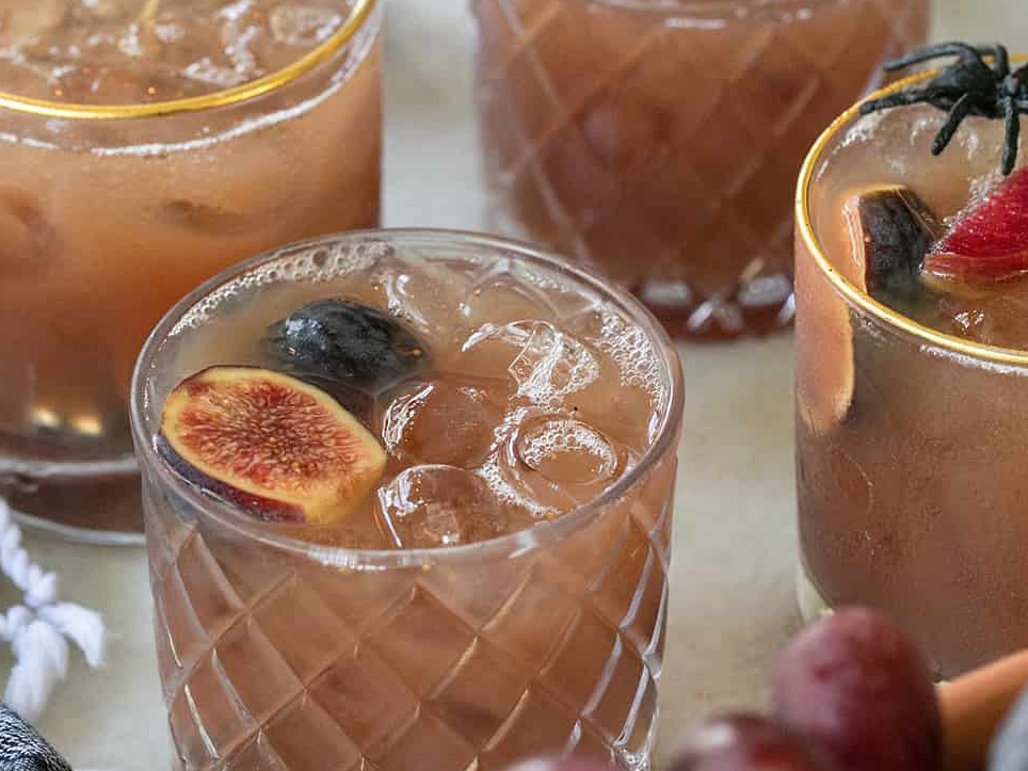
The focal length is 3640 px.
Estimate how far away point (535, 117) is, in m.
0.705
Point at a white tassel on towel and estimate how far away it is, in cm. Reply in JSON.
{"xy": [20, 621], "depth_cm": 62.5}
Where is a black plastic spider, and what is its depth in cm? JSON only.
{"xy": [988, 93], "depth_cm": 59.4}
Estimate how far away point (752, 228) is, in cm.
70.5
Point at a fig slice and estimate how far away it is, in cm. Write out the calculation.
Location: (270, 444)
Edge pixels: (164, 405), (375, 482)
Apparent span = √((375 - 164)² + (482 - 405)²) = 225 px
Physical span ≈ 3.5 cm
Distance = focal length · physical span / apparent span = 3640 · 3.5 / 225 = 56.6 cm
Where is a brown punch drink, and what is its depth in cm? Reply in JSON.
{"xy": [399, 548], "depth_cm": 55.1}
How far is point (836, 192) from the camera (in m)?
0.592
